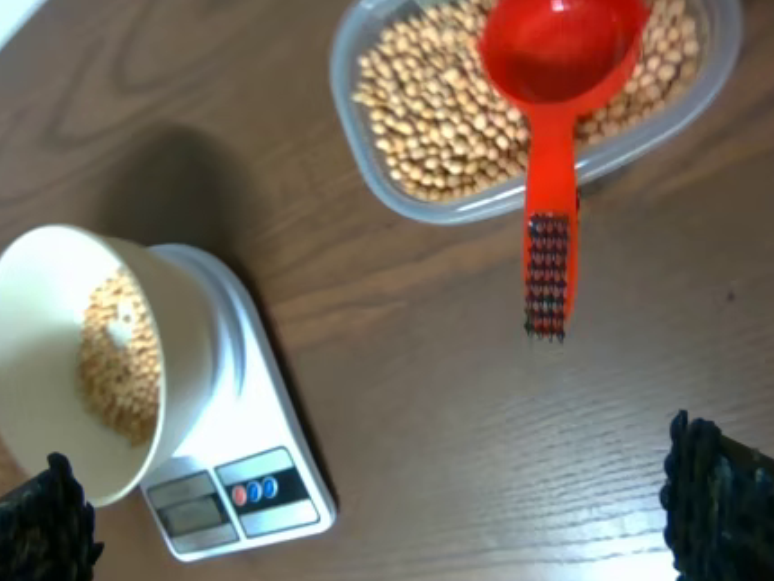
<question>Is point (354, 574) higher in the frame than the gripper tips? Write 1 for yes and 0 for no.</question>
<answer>0.</answer>
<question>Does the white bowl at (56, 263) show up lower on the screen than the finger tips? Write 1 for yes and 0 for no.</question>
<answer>0.</answer>
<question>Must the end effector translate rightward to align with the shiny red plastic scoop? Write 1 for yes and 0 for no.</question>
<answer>1</answer>
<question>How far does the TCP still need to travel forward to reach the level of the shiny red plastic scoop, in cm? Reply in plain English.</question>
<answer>20.4 centimetres ahead.</answer>
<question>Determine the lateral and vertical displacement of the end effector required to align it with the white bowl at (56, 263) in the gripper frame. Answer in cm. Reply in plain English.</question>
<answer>Go 19.6 centimetres left and 7.2 centimetres down.</answer>
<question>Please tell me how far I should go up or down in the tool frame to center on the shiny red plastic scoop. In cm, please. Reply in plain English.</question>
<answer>Estimate: 7.2 centimetres up.</answer>
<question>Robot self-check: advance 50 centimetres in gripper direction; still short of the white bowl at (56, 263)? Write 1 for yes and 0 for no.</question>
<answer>0</answer>
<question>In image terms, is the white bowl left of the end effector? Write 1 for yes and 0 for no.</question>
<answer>1</answer>
